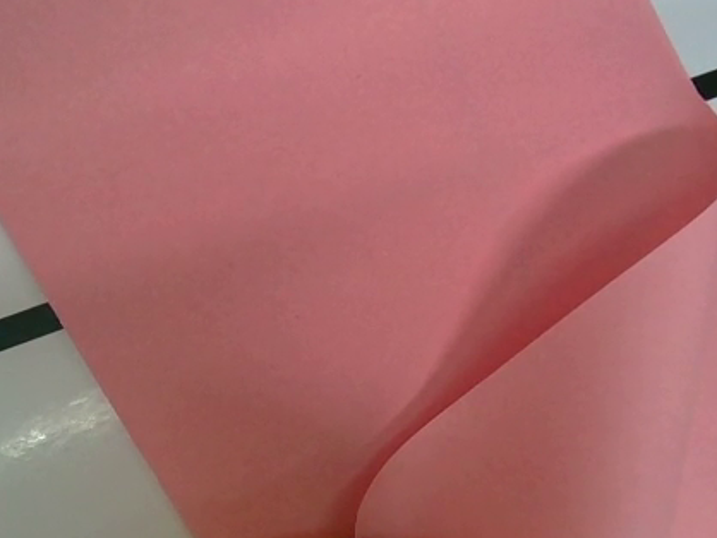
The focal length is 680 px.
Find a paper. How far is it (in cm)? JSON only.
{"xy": [352, 187], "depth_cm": 9.5}
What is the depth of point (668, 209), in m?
0.101
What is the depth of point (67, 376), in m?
0.090
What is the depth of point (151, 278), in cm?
9.1
